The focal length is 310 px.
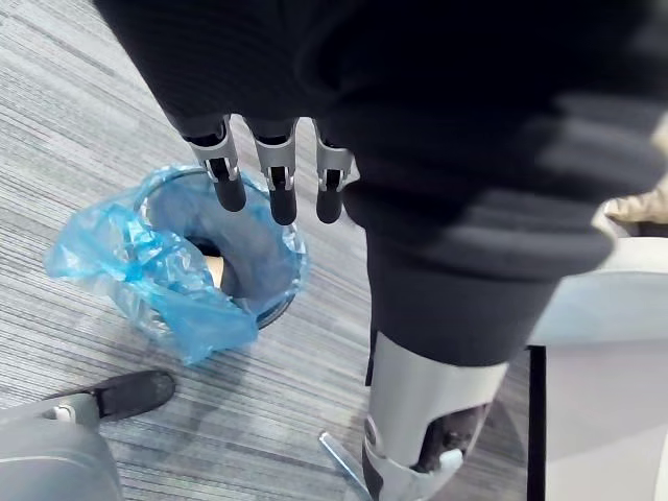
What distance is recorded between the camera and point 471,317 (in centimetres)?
6.3

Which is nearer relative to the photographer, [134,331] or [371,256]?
[371,256]

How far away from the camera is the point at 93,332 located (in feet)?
1.732

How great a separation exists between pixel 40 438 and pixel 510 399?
3.779ft

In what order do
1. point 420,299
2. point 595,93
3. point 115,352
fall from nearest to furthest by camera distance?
point 595,93, point 420,299, point 115,352

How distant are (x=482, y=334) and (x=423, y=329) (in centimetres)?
1.2

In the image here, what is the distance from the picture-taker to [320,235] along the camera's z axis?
808 mm

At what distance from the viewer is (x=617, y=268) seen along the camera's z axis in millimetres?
452

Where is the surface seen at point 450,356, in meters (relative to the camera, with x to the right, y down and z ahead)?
(0.024, 0.021, 0.070)

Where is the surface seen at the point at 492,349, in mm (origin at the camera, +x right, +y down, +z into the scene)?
(33, 19, 68)

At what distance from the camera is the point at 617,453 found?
0.799 meters

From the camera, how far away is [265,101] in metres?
0.075

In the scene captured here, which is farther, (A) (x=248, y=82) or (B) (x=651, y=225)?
(B) (x=651, y=225)

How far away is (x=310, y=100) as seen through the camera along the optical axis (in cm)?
6.7

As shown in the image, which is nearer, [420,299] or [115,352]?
[420,299]

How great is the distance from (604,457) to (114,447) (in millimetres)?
1122

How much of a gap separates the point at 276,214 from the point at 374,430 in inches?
5.19

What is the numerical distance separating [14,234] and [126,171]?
0.203 m

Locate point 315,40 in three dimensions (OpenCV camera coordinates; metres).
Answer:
(-0.004, -0.037, 0.053)

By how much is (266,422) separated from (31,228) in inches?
21.11

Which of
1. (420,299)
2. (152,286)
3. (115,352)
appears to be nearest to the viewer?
(420,299)

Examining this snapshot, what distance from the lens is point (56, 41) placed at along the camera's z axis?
23.86 inches

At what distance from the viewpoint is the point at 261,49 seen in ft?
0.195
